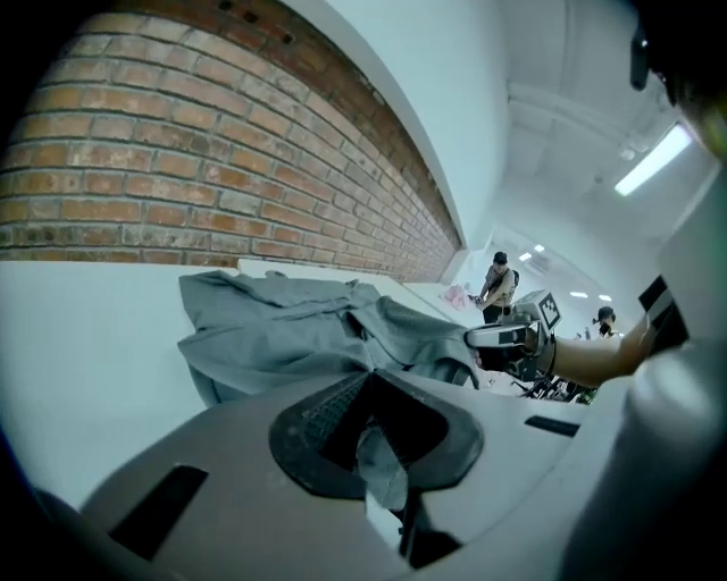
Depth to the spot at (406, 382), please.
approximately 8.8 cm
I'd like to know the distance between the spot at (318, 327) and the spot at (283, 283).
approximately 15.8 cm
Between the spot at (318, 327) and the spot at (250, 260), which is further from where the shot was taken?
the spot at (250, 260)
Depth of the spot at (317, 345) from the viewer?
approximately 28.7 cm
Give an estimate of the distance between the spot at (406, 382) and the spot at (459, 232).
approximately 224.7 cm
Is it the spot at (459, 232) or the spot at (283, 283) that's farther from the camera?
the spot at (459, 232)
Camera-to-spot at (344, 143) range?
approximately 48.0 cm
